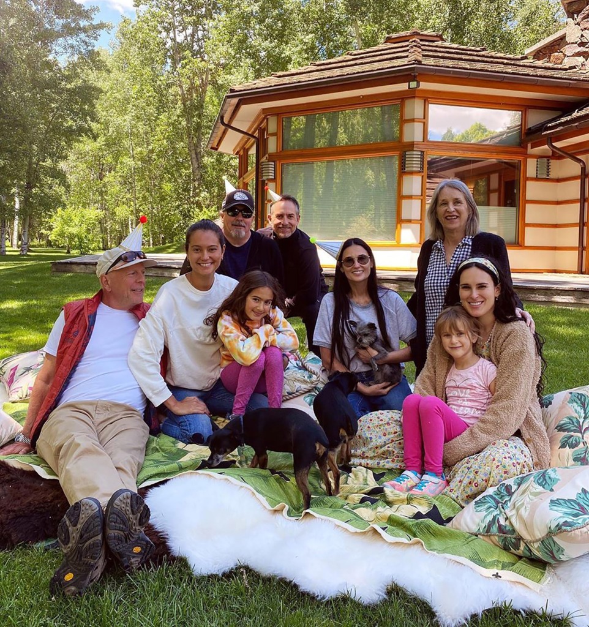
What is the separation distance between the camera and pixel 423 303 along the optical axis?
13.0 feet

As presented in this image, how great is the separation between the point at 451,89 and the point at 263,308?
987cm

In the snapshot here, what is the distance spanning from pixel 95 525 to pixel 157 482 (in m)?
0.76

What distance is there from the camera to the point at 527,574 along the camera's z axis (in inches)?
87.5

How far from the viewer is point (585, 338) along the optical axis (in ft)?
23.0

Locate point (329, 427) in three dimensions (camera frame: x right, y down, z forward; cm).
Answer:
(19, 62, 316)

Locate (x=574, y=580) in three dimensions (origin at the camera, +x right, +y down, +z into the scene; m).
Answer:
(1.04, 0.99, 2.14)

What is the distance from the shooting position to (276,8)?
23.2 metres

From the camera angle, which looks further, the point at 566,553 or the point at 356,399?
the point at 356,399

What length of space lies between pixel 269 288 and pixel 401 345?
3581mm

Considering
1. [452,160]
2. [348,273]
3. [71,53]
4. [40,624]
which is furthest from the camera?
[71,53]

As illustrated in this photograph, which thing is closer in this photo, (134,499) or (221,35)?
(134,499)

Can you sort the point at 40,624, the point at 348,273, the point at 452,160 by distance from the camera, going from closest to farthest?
1. the point at 40,624
2. the point at 348,273
3. the point at 452,160

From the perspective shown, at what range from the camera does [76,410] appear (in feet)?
10.2

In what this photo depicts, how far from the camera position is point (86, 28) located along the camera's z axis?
2330 cm

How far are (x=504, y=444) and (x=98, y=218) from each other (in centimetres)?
3935

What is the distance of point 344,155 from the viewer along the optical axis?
492 inches

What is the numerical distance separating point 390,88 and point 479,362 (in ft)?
32.6

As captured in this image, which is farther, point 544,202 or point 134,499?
point 544,202

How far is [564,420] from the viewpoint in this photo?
11.0 ft

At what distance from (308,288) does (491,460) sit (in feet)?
9.77

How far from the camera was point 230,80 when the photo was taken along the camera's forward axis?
2355cm

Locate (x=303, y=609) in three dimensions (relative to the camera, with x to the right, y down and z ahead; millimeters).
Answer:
(35, 1081, 2105)
